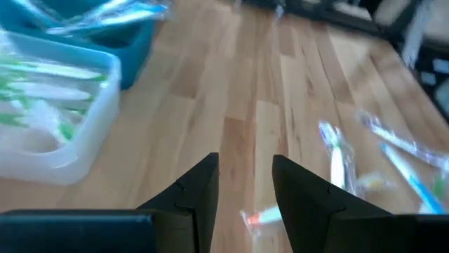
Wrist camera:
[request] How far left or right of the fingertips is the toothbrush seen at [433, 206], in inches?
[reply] Right 9.5 inches
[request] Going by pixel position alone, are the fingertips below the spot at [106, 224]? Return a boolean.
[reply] False
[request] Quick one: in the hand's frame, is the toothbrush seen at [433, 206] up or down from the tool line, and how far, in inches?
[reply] Down 5.0 inches
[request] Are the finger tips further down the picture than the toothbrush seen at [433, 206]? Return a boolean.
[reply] False
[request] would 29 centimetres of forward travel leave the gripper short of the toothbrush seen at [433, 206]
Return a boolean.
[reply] False
